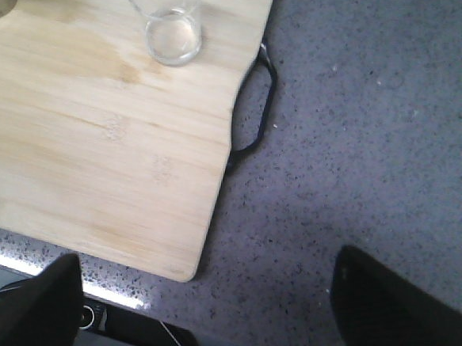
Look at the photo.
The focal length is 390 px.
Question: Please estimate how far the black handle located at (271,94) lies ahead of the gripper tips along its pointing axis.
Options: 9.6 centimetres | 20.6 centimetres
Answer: 20.6 centimetres

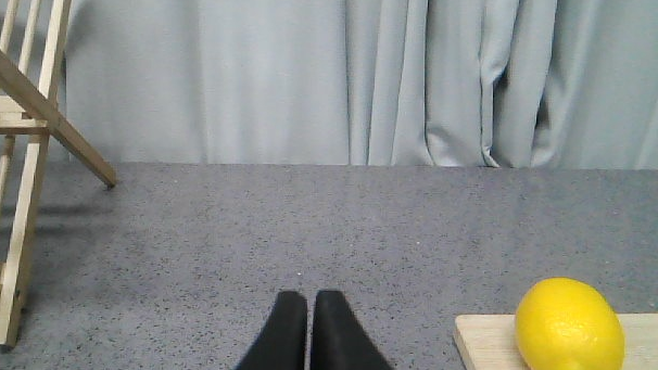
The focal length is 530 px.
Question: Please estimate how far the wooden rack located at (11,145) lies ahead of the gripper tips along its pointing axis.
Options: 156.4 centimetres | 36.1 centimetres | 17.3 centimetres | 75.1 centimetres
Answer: 36.1 centimetres

